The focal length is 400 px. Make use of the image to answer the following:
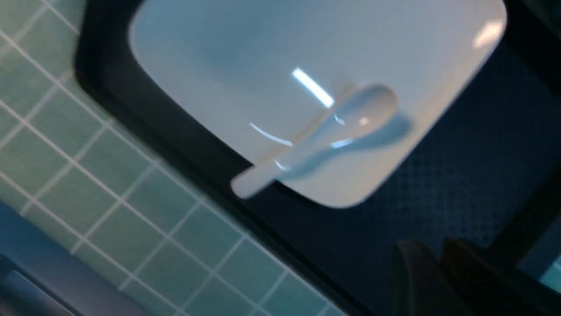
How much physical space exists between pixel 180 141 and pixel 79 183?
83 millimetres

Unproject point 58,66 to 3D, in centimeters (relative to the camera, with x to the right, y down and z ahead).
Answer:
(-17.8, -7.7, 30.8)

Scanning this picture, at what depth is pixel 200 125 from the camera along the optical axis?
1.060ft

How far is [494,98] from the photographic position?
35.8 cm

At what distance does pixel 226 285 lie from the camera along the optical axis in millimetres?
331

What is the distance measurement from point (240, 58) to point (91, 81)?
0.116m

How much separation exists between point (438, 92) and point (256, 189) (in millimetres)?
173

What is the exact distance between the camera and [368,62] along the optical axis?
1.097 feet

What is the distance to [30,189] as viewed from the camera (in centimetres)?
30.8

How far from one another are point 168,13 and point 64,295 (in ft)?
0.765

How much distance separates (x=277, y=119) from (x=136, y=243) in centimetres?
15.1

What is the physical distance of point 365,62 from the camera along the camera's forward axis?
334 mm

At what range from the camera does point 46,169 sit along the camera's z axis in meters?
0.309

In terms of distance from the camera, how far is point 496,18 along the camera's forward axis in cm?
33.1

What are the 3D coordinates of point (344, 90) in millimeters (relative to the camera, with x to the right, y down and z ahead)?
(46, -63, 333)

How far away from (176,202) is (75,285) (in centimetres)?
10.0

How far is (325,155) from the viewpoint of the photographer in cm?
33.1

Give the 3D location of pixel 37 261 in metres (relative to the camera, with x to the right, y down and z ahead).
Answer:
(-0.194, 0.075, 0.308)
